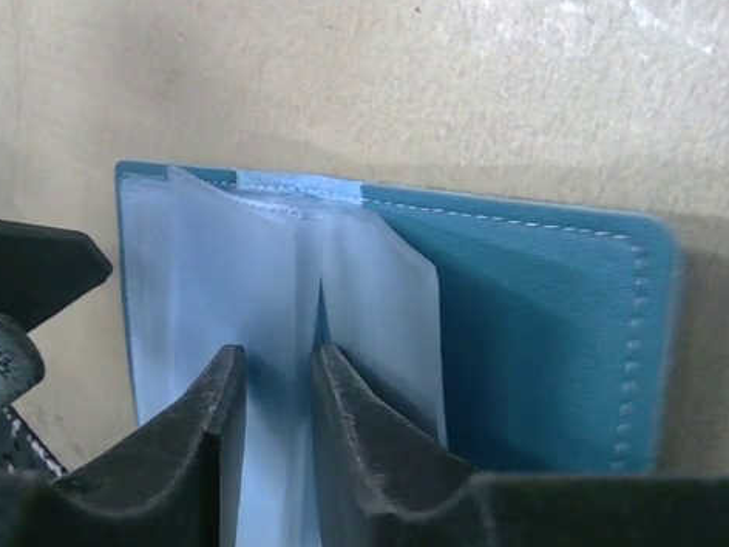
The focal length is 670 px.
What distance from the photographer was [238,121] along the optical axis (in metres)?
0.159

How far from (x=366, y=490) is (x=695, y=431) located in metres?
0.061

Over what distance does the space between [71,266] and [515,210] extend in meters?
0.105

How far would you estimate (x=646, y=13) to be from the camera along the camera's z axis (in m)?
0.100

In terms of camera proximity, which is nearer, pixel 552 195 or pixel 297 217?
pixel 552 195

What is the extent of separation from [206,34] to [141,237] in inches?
2.11

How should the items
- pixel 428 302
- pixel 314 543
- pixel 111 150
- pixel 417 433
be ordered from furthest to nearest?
pixel 111 150, pixel 314 543, pixel 428 302, pixel 417 433

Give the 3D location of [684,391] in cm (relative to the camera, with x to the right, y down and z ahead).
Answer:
(4.8, 1.8, 10.6)

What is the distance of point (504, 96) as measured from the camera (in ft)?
0.380

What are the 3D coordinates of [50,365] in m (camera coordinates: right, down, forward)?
(-0.130, 0.038, 0.264)

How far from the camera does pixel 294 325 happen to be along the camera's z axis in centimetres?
13.9

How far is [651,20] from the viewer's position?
0.100 m

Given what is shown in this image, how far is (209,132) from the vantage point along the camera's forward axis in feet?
0.548

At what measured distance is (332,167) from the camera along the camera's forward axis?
14.3 cm

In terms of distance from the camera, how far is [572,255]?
106mm

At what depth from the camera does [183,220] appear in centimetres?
15.7

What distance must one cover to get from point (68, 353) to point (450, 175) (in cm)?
18.6

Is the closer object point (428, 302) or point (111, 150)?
point (428, 302)

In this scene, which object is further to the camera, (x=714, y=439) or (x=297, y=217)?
(x=297, y=217)

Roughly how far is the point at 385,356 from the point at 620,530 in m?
0.096

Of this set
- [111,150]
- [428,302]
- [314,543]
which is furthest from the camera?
[111,150]

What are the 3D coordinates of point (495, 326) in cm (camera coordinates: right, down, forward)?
(2.2, 0.9, 11.7)

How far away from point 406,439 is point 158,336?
101 millimetres
